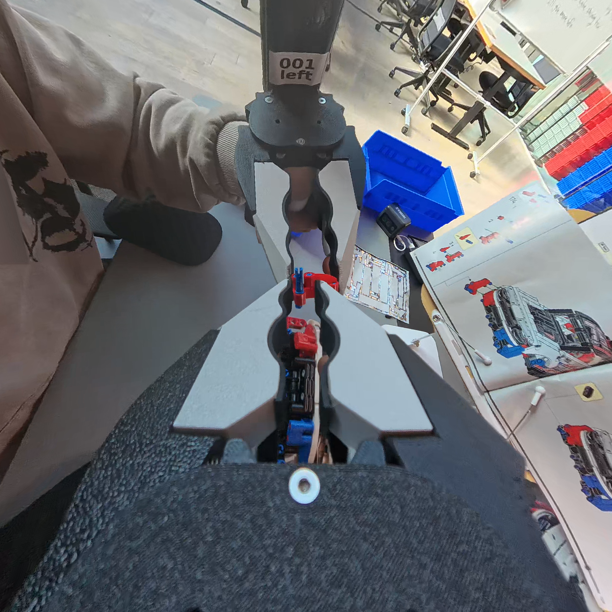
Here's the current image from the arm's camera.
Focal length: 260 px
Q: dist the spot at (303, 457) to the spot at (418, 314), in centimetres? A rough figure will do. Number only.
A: 56
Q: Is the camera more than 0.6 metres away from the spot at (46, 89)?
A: nope
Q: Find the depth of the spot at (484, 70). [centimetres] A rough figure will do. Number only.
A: 314
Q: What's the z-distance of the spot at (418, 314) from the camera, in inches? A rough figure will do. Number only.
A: 25
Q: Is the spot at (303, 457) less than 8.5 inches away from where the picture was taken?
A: yep
